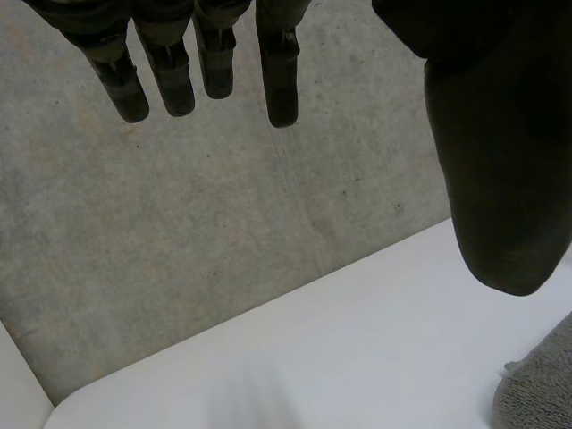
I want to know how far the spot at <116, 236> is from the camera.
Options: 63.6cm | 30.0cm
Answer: 63.6cm
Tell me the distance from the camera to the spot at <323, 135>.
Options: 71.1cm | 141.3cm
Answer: 71.1cm
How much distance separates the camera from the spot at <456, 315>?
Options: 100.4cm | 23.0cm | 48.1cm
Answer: 48.1cm
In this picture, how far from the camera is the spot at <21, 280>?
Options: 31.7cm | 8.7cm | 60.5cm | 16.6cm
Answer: 60.5cm
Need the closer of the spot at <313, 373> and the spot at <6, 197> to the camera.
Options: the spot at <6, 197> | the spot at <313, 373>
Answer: the spot at <313, 373>
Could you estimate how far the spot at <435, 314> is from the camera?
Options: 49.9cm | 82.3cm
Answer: 49.9cm
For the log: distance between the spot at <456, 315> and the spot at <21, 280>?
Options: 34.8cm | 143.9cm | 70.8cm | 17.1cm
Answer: 70.8cm
